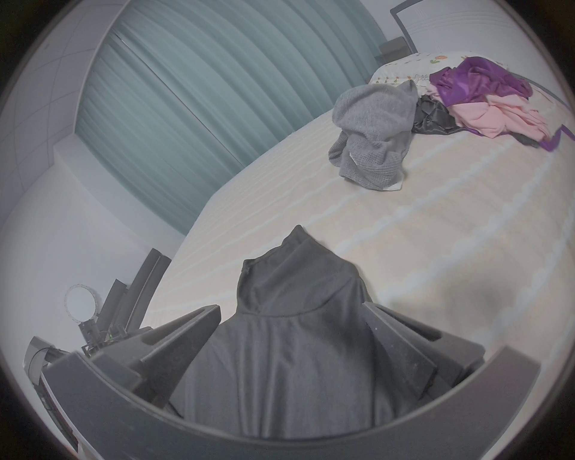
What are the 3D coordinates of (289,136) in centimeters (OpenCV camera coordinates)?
(1.6, -61.5, 92.8)

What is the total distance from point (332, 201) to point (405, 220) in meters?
0.12

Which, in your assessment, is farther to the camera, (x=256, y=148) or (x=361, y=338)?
(x=256, y=148)

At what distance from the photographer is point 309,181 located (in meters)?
0.35

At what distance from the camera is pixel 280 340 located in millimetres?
154

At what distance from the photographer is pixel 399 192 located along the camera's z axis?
184mm

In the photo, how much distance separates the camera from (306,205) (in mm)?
297

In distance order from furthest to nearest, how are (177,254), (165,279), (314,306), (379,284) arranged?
(177,254)
(165,279)
(314,306)
(379,284)

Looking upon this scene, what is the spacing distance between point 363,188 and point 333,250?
0.12 m

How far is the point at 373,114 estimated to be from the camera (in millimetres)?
192

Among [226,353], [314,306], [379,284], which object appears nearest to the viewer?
[379,284]

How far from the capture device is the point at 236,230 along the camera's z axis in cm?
43.6

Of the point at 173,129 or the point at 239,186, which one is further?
the point at 173,129

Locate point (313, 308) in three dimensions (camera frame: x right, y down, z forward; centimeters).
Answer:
(2.9, 8.5, 15.7)

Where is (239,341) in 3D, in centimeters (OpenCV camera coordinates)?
(-6.6, 15.3, 18.0)

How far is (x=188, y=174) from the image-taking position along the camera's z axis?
151.5 centimetres

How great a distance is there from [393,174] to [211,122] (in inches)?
61.30

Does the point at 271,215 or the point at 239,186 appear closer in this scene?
the point at 271,215

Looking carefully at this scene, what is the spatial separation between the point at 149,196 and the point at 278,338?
99.36 inches

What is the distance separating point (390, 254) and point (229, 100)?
5.039 ft

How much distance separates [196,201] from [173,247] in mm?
928

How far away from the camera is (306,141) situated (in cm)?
59.7

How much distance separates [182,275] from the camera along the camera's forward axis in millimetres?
512
